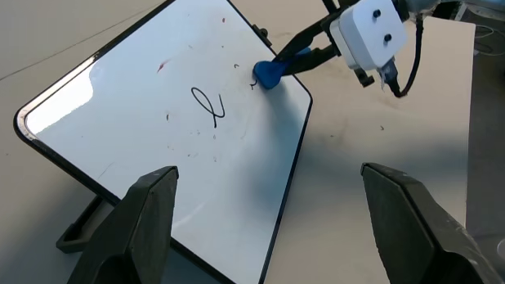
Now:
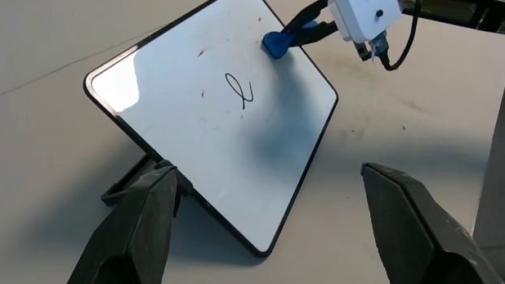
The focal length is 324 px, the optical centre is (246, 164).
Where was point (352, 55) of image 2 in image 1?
hidden
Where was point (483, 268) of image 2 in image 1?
on the gripper
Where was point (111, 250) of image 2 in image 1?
on the gripper
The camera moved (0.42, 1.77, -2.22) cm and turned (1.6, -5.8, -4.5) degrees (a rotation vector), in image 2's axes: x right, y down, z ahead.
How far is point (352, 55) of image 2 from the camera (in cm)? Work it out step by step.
Match in image 1: hidden, so can't triangulate
Estimated depth ≈ 34.0 cm
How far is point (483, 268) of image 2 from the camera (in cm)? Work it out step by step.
Match in image 1: it moves with the camera, so can't triangulate
Estimated depth ≈ 7.3 cm
